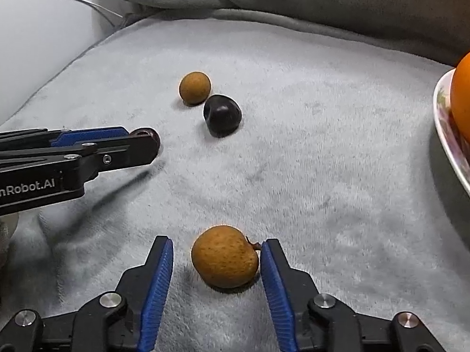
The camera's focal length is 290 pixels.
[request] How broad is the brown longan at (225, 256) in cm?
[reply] Looks like 3.1 centimetres.
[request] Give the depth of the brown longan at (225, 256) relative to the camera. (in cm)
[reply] The depth is 11.5 centimetres.
